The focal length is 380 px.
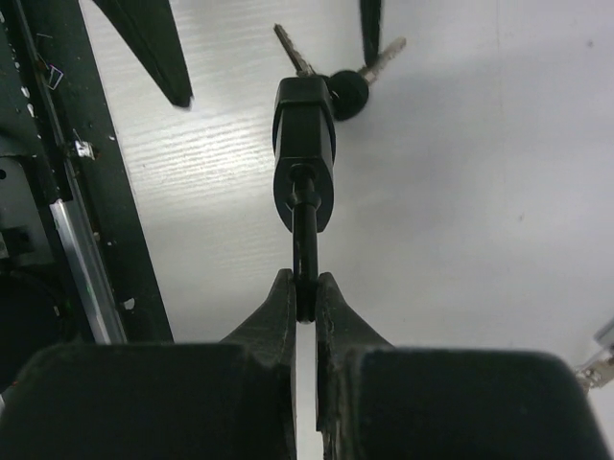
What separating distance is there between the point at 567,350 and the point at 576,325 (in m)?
0.020

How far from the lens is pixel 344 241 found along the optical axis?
0.249m

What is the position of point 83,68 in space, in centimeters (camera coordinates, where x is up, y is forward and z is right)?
(10.5, 23.4, -14.3)

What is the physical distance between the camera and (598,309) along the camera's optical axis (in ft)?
0.866

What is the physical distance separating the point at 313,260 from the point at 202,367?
9.8cm

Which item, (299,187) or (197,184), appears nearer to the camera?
(299,187)

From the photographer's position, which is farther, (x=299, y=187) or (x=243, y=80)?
(x=243, y=80)

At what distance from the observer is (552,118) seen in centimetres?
23.3

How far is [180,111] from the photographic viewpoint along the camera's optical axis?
22.8 cm

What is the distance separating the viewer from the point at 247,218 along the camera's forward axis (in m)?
0.245

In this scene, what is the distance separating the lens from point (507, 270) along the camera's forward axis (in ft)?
0.840

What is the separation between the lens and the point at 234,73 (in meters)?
0.223

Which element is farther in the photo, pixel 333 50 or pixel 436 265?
pixel 436 265

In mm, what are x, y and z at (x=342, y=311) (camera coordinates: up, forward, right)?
(-21, 100, 8)

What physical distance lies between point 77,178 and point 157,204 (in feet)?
0.209

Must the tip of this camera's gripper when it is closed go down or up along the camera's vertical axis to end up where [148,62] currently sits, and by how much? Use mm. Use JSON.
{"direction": "up", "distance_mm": 80}

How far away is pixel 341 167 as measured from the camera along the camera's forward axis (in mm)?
238

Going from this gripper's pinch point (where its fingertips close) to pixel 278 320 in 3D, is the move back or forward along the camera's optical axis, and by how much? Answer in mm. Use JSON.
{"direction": "back", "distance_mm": 55}

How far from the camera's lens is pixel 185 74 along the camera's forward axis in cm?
15.0

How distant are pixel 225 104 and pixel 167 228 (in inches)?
3.46

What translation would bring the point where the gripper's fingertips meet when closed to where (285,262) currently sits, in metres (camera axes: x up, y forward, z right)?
(0.000, 0.103, -0.016)

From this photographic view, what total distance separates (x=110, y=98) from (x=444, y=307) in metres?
0.255

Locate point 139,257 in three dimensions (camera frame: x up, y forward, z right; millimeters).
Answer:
(-16, 267, -122)

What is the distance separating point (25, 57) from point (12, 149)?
5.6cm

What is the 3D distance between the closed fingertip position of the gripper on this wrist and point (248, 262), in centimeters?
11.0
